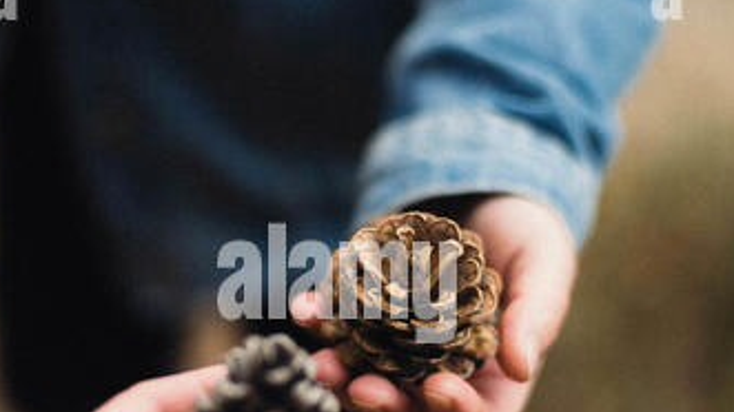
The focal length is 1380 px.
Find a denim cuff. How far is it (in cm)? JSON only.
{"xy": [473, 165], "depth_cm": 59.5}
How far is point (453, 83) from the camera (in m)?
0.641
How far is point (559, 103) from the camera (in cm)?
62.9
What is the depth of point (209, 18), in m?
0.758
